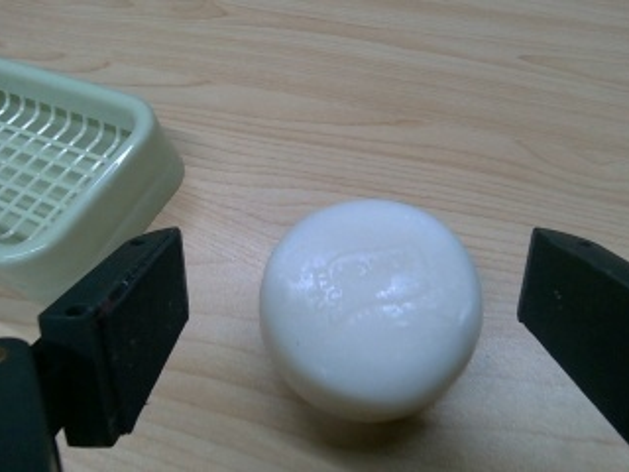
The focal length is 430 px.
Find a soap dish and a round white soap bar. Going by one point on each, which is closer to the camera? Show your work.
Soap dish: pixel (42, 164), depth ≈ 18.7 cm
Round white soap bar: pixel (372, 286), depth ≈ 11.9 cm
Compare the depths: 11.9 < 18.7
Closer: round white soap bar
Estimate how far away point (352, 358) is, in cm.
11.0
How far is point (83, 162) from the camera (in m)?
0.184
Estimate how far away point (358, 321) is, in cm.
11.4
